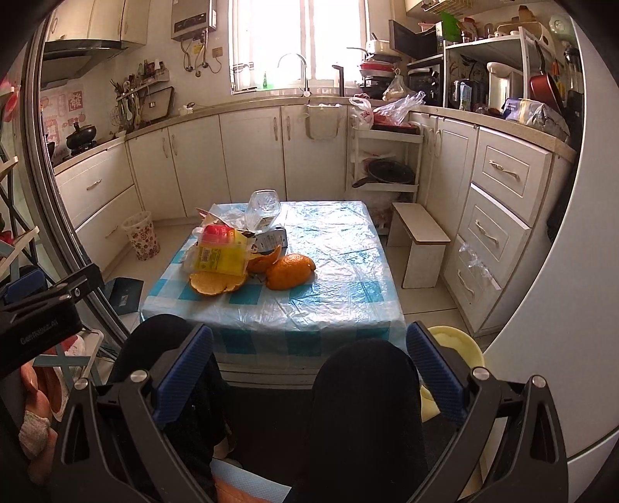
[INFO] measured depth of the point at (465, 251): 76.2 cm
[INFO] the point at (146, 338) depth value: 24.0 cm
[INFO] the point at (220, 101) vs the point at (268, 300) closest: the point at (268, 300)
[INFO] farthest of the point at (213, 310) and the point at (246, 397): the point at (246, 397)
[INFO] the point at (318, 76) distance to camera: 143.4 cm
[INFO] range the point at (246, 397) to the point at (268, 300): 45.4 cm
